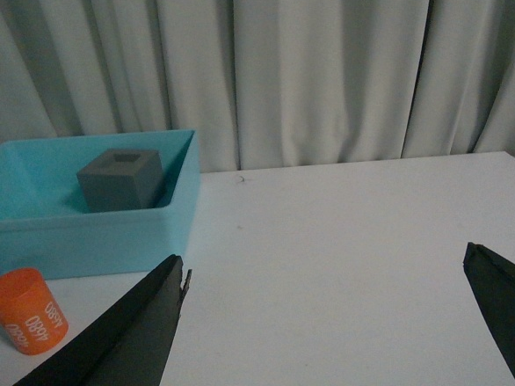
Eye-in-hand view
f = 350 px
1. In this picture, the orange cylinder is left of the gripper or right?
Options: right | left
left
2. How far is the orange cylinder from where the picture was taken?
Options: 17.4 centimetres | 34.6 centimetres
34.6 centimetres
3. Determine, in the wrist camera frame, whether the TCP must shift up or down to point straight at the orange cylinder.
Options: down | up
down
